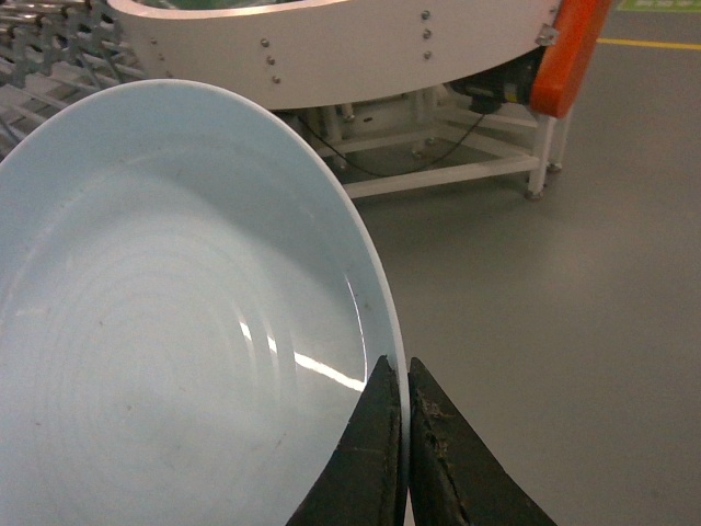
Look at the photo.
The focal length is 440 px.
1. If you measured straight from the blue tray at pixel 163,317 to point 319,350 with a ruler, what would you get (centimeters)?
5.5 centimeters
2. distance from camera to point 35,393 (centimeters)?
14.7 centimeters
3. What's the spatial distance between point 383,399 and point 96,437 (centimeters)?
10.7 centimeters
4. distance camera the blue tray at pixel 163,317
(Unit: centimeters)
13.4 centimeters
5. Depth to point 96,437, please. (Unit: centimeters)
13.7 centimeters
6. Please determine whether point 191,500 is closer to the camera than point 397,387. Reply YES or NO.
NO
7. In terms of depth, which comes first from the camera: point 383,399 or point 240,254?
Point 383,399
8. I'd like to know the distance between point 191,500 and point 397,387. (Unit: centimeters)
7.8 centimeters
